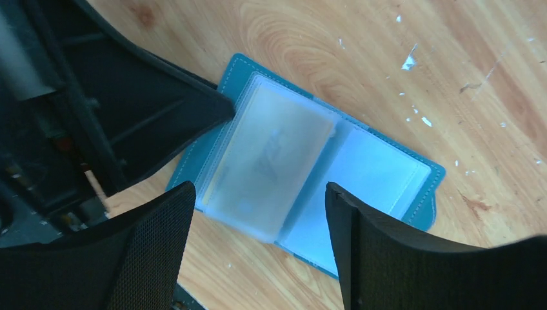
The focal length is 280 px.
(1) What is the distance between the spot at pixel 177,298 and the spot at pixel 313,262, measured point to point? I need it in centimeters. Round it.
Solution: 11 cm.
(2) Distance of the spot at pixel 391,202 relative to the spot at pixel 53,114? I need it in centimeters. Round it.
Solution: 19 cm.
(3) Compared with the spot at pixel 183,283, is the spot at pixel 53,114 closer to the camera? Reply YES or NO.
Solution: YES.
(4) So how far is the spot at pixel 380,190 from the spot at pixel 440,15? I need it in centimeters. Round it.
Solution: 12 cm.
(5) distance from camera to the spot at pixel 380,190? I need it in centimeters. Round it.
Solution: 19 cm.
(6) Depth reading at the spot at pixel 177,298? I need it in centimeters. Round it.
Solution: 21 cm.
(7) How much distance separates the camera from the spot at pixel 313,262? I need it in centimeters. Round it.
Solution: 21 cm.
